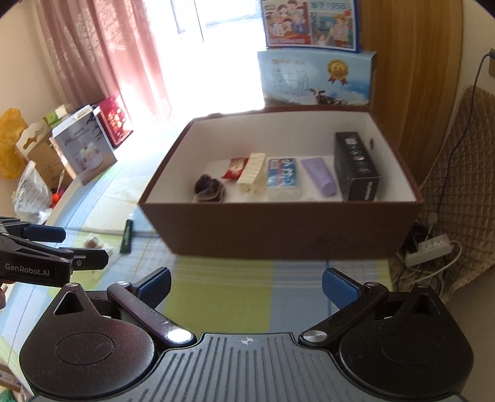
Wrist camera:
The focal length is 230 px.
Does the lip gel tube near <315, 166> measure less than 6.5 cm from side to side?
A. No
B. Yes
B. Yes
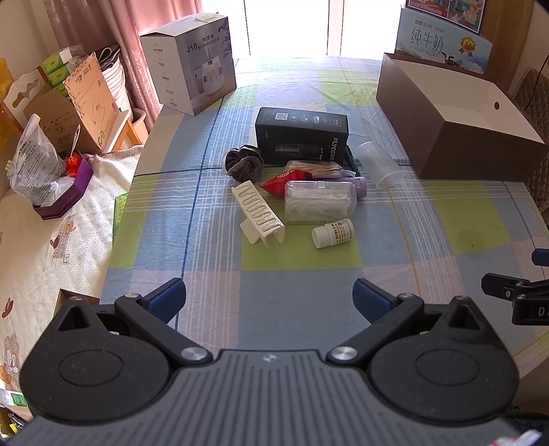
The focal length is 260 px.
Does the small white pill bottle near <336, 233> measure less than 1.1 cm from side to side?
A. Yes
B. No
B. No
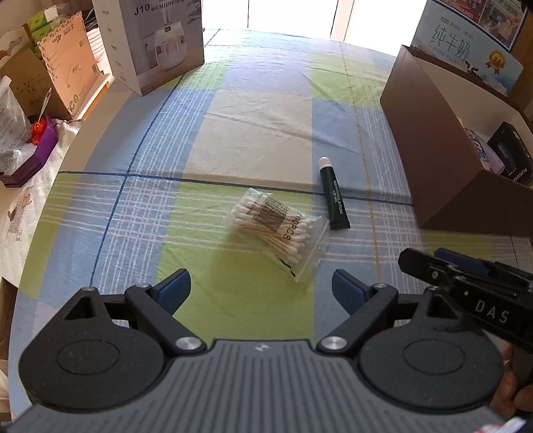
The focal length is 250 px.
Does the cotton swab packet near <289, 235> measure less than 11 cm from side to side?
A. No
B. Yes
B. Yes
